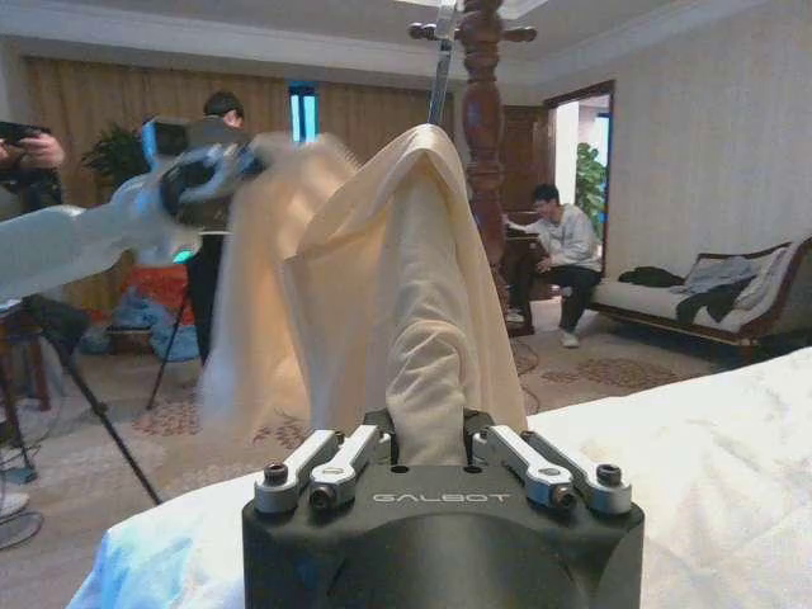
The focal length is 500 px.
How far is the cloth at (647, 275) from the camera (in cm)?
381.7
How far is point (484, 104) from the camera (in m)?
0.980
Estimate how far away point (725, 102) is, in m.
3.479
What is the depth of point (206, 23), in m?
3.815
